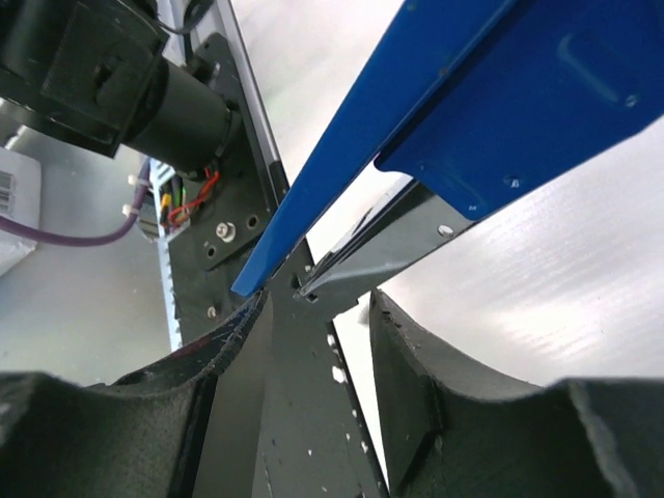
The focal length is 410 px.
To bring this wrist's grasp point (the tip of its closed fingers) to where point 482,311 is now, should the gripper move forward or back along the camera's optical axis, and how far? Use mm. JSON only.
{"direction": "forward", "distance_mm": 28}

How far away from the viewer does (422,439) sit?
0.07m

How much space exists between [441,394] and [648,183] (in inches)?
5.66

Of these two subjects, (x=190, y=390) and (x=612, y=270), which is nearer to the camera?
(x=190, y=390)

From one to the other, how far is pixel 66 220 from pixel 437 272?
1.346 feet

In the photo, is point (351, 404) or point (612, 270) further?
point (351, 404)

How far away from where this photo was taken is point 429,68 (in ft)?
0.20

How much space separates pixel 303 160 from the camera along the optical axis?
25.8cm

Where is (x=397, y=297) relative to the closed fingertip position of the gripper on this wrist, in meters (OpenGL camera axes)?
(0.036, -0.002, -0.052)

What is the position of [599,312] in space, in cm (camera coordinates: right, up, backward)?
(10.2, -2.3, -15.3)

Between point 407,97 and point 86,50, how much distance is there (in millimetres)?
194

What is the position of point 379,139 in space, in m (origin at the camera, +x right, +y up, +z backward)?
(0.008, 0.020, -0.072)

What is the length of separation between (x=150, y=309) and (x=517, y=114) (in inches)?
11.90

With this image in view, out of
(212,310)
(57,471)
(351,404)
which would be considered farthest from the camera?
(212,310)

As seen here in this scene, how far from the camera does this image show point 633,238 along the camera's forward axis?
152 mm

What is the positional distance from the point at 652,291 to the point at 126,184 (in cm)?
39.3

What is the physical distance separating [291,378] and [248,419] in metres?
0.13

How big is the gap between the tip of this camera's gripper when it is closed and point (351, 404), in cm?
7.7

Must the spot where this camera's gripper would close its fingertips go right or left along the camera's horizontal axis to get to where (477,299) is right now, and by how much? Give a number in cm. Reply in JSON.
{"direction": "right", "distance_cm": 6.8}

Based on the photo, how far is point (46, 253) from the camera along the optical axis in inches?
17.17

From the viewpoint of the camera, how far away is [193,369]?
3.23 inches

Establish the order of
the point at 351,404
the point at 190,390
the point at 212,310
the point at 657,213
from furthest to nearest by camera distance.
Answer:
the point at 212,310
the point at 351,404
the point at 657,213
the point at 190,390

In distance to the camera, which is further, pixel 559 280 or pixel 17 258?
pixel 17 258

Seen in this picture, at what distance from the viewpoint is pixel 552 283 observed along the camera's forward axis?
0.16 m

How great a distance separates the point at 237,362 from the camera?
88 millimetres

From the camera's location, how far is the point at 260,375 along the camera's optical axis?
4.62 inches

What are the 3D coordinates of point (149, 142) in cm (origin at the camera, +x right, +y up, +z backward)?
(-11.4, 6.9, -25.3)
